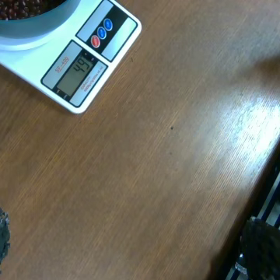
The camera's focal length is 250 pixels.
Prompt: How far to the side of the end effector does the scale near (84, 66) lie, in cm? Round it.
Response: 6 centimeters to the left.

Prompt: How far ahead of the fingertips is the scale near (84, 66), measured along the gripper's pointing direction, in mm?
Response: Around 253 millimeters.

